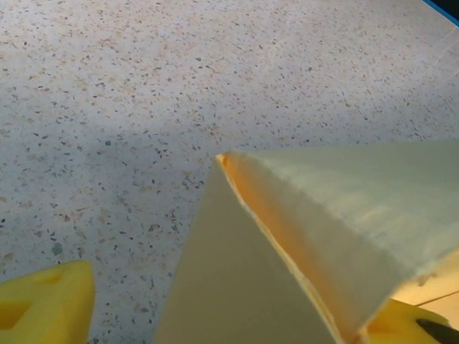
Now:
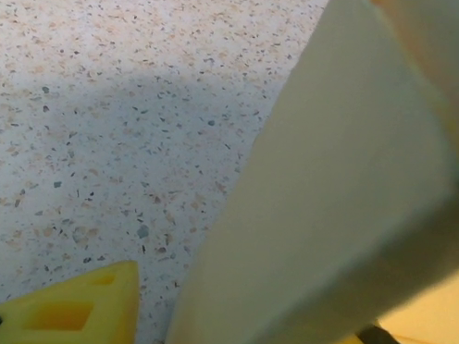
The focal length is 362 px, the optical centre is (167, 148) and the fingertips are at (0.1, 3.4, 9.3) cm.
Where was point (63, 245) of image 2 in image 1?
out of view
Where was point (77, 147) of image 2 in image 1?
out of view
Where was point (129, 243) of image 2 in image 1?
[45, 262]
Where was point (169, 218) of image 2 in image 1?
[80, 233]
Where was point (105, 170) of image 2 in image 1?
[13, 196]
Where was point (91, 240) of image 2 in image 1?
[8, 265]
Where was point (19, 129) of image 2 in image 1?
out of view
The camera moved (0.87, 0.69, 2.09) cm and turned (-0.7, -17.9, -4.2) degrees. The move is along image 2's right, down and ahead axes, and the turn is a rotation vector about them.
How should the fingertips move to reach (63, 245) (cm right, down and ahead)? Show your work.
Same point in image 1: out of view, so can't triangulate
Estimated depth ≈ 12.9 cm
Right of the camera = (x - centre x) · depth / focal length = (63 - 167) · 12.9 / 362 = -3.7 cm
Down from the camera = (y - centre y) · depth / focal length = (245 - 148) · 12.9 / 362 = 3.5 cm
Offset = (right, down, depth) - fingertips = (-3.7, 3.5, 12.9) - (0.1, 3.4, 9.3) = (-3.8, 0.1, 3.6) cm
Would the fingertips close on that exact spot? no
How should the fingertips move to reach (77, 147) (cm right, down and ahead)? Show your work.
Same point in image 1: out of view, so can't triangulate
Estimated depth ≈ 15.4 cm
Right of the camera = (x - centre x) · depth / focal length = (77 - 167) · 15.4 / 362 = -3.8 cm
Down from the camera = (y - centre y) · depth / focal length = (147 - 148) · 15.4 / 362 = 0.0 cm
Offset = (right, down, depth) - fingertips = (-3.8, 0.0, 15.4) - (0.1, 3.4, 9.3) = (-3.9, -3.4, 6.1) cm
Would the fingertips close on that exact spot? no
